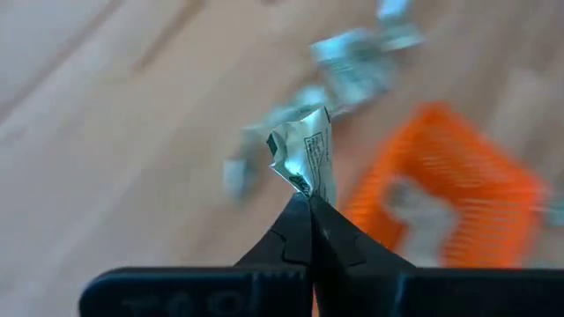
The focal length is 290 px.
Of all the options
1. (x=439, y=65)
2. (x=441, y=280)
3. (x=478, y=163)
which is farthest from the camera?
(x=439, y=65)

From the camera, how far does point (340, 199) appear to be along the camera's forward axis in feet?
0.75

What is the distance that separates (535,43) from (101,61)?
40.8 cm

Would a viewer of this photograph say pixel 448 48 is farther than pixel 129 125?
Yes

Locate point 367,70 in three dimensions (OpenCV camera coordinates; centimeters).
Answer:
(7.0, -7.7, 23.9)

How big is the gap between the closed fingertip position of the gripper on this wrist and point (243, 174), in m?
0.11

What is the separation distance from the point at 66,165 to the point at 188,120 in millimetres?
85

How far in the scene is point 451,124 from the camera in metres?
0.20

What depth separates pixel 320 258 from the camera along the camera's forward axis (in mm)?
80

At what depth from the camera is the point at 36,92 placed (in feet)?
0.63

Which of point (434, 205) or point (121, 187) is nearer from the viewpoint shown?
point (121, 187)

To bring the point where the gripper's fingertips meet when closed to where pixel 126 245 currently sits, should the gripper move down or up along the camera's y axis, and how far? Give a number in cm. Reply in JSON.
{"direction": "down", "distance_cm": 3.8}

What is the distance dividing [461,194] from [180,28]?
0.27m

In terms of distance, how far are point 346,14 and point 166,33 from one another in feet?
0.50

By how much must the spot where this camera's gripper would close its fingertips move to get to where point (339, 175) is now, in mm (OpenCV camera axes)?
(35, -7, 122)

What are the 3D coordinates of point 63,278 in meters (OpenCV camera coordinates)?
(-0.143, 0.076, 0.183)

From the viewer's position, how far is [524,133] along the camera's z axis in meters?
0.28

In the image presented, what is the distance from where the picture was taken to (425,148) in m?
0.23

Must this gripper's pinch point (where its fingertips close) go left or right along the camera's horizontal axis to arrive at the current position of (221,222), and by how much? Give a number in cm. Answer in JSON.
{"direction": "left", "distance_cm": 5.6}

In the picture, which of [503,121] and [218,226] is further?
[503,121]

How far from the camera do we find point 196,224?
8.04 inches

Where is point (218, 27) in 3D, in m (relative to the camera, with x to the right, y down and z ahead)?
(-0.052, -0.106, 0.224)

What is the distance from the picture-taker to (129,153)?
0.20 meters

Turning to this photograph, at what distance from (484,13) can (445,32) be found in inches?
2.16

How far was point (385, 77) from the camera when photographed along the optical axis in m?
0.25

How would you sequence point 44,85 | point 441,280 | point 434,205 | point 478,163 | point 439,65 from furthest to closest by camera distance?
1. point 439,65
2. point 434,205
3. point 478,163
4. point 44,85
5. point 441,280

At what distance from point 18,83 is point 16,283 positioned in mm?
130
